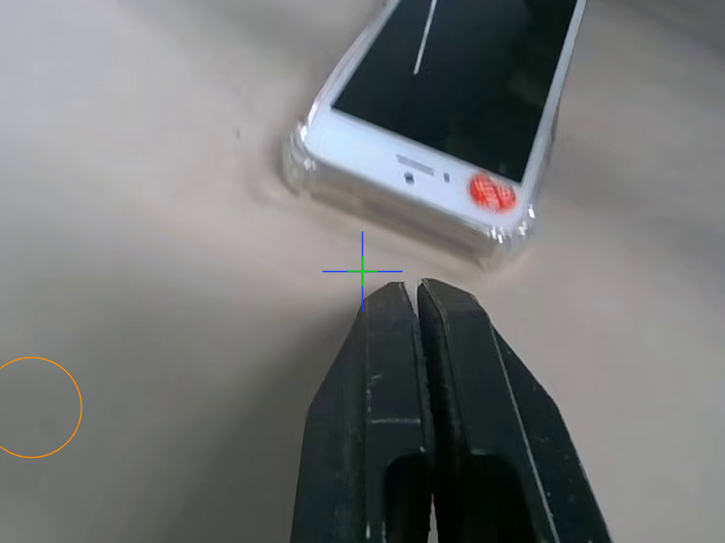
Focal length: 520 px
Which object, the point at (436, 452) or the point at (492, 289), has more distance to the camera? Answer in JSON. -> {"result": "point at (492, 289)"}
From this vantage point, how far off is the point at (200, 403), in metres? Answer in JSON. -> {"result_m": 0.091}
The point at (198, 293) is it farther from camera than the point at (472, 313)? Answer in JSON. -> {"result": true}
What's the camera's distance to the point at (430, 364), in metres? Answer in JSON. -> {"result_m": 0.071}
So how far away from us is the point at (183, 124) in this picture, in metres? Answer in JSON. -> {"result_m": 0.122}
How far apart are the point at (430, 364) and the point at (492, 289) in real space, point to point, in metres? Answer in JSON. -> {"result_m": 0.051}
